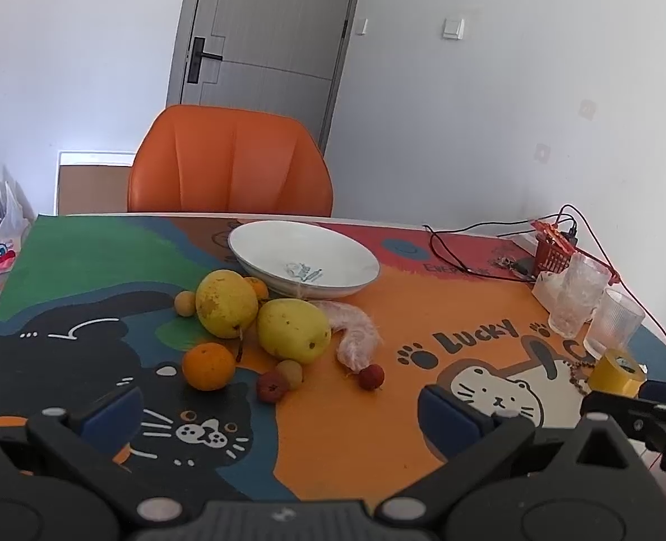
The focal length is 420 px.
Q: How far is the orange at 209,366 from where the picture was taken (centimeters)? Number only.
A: 31.6
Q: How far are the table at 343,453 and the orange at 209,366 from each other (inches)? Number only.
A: 5.1
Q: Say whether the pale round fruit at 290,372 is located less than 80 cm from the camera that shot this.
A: yes
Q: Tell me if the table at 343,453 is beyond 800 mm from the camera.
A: no
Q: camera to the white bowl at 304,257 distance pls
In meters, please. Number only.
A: 0.600
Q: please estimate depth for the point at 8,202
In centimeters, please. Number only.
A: 141.8
